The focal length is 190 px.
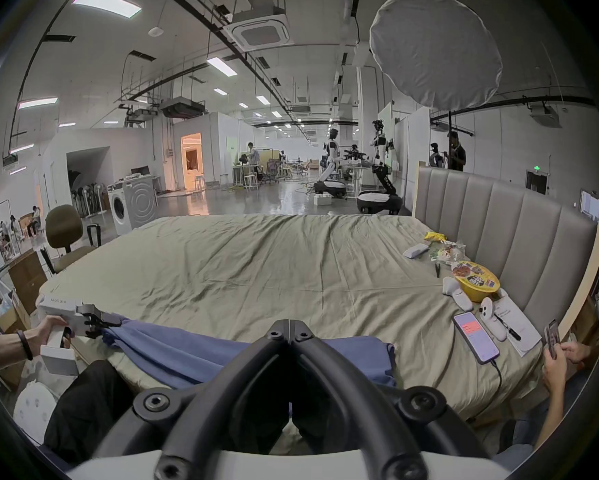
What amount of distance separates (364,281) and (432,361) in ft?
1.027

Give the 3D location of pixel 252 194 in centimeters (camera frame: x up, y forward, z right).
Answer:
(126.0, 512.4, -127.4)

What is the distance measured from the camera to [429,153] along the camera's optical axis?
2.127 m

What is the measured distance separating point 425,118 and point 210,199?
5024mm

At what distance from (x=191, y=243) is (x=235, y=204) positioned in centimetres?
343.7

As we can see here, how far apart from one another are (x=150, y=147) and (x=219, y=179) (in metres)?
3.425

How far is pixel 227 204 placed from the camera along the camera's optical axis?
4.131m

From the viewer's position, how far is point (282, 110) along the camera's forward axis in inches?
268.69

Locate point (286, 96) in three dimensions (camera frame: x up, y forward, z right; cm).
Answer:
(617.8, 683.8, -47.6)

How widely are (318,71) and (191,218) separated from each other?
8015 millimetres

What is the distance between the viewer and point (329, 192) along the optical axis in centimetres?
406.2

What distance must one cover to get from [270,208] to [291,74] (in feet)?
21.982

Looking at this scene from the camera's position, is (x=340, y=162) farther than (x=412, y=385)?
Yes

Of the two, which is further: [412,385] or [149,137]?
[149,137]

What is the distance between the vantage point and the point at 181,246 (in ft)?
2.584

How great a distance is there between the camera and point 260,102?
6.497 meters

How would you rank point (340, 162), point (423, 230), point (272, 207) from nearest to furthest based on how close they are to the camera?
point (423, 230) < point (272, 207) < point (340, 162)

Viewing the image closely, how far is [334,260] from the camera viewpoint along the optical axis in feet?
2.236

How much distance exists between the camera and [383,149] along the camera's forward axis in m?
2.466

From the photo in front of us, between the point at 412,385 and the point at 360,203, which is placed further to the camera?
the point at 360,203

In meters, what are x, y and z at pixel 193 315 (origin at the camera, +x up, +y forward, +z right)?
(-0.189, 0.413, -0.265)

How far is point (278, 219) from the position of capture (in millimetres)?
1128

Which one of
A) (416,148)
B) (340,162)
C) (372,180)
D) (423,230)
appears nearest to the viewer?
(423,230)
